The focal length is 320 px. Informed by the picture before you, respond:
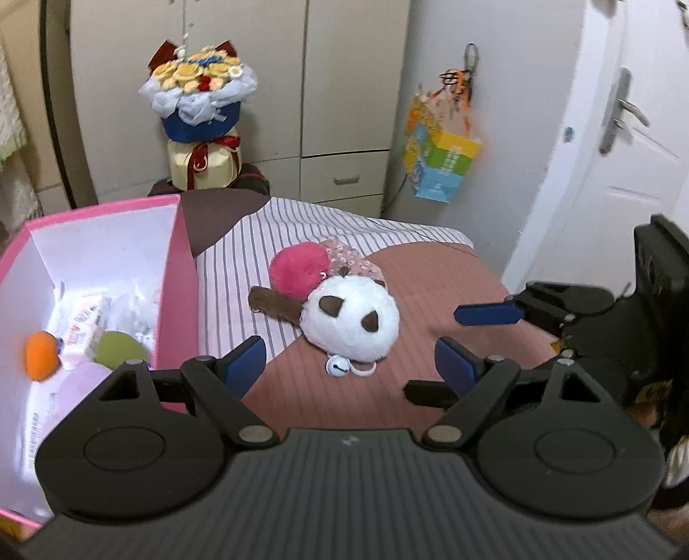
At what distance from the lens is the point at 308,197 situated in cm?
114.8

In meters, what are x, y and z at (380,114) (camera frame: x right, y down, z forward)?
(0.115, -0.530, 1.036)

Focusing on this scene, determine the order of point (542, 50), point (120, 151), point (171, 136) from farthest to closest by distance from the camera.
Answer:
point (120, 151)
point (171, 136)
point (542, 50)

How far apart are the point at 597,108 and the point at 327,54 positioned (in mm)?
761

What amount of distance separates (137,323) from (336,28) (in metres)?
0.946

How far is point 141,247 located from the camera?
28.8 cm

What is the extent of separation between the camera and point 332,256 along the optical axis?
33.9cm

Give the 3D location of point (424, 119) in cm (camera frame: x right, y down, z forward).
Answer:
(20.0, -38.1, 76.1)

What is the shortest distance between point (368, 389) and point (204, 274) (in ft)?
0.740

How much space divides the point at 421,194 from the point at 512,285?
34.2 centimetres

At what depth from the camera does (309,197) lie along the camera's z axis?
1.147m

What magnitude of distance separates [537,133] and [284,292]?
598 millimetres

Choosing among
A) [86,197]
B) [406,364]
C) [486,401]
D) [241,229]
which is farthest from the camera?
[86,197]

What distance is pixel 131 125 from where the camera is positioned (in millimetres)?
711

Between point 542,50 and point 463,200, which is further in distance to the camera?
point 463,200

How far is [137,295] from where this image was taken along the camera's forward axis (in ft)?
0.845

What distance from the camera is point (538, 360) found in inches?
11.98

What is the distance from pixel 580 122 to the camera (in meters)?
0.481

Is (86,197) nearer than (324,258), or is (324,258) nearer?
(324,258)

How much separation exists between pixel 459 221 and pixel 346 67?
1.935ft

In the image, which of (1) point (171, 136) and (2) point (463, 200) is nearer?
(1) point (171, 136)

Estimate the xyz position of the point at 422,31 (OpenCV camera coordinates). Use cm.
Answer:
(24.6, -77.3, 83.5)

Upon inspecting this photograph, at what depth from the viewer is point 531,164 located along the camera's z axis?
57.9 cm
